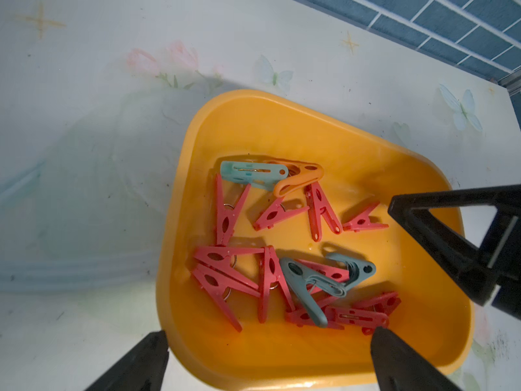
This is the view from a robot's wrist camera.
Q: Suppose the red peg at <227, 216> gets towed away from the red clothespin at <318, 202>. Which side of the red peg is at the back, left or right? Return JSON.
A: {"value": "right"}
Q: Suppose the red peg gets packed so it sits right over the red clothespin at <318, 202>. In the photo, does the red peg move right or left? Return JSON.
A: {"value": "right"}
